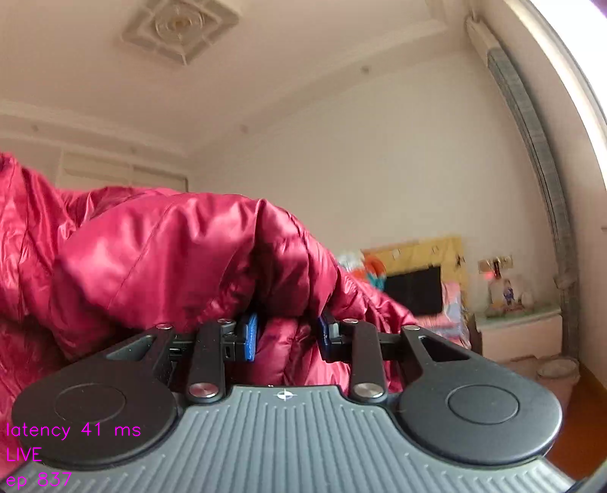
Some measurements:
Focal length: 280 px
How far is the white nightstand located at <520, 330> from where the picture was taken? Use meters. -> 0.98
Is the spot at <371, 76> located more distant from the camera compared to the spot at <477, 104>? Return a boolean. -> True
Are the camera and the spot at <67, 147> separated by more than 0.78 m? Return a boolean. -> True
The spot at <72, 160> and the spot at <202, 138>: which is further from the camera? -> spot at <202, 138>
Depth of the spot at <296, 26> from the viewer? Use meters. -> 1.42
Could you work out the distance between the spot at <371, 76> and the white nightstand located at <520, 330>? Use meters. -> 1.96
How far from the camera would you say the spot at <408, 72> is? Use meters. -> 1.69
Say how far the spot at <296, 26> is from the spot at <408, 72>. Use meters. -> 0.89
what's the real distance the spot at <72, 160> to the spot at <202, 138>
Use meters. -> 1.35
